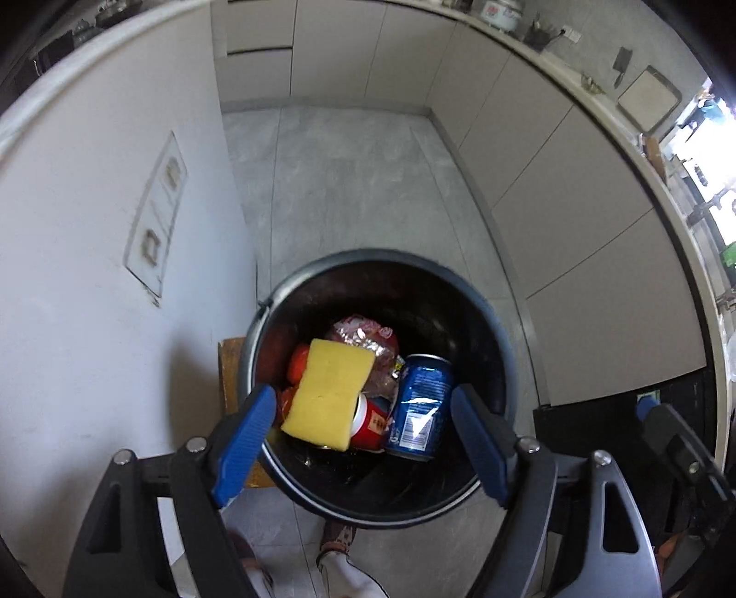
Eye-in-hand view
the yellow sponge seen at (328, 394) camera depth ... 25.5 cm.
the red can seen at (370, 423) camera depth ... 28.3 cm.
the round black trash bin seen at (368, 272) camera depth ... 26.4 cm.
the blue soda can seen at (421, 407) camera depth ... 27.5 cm.
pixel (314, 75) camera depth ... 112.1 cm.
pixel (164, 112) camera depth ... 18.6 cm.
